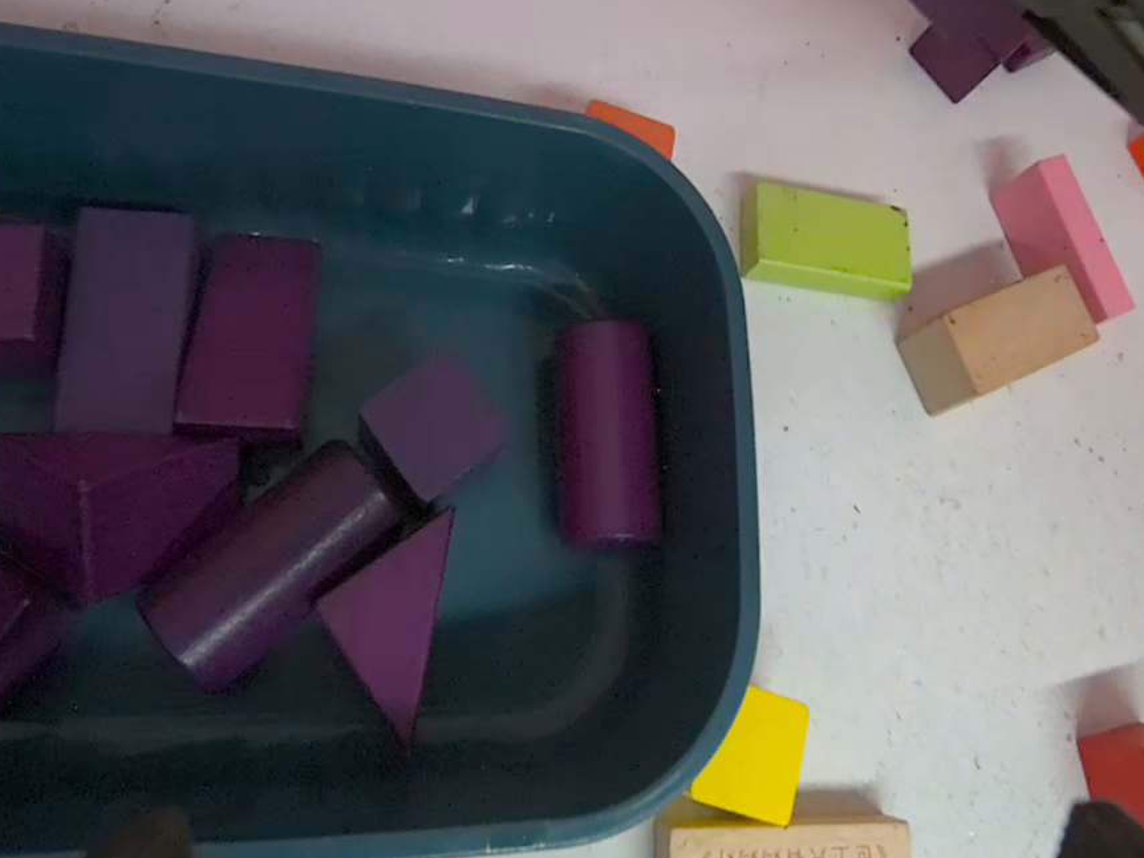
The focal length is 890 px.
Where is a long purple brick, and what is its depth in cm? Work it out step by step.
Pixel: (242, 387)
Edges: (193, 331), (314, 346)
Size in pixels = √((314 − 193)² + (346 − 331)²) = 122 px
Actual size ≈ 3.1 cm
Distance from the camera = focal length × actual size / size in pixels = 890 × 3.1 / 122 = 22.6 cm
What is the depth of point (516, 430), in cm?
27.3
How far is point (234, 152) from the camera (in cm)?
23.5
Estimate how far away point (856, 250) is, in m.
0.312
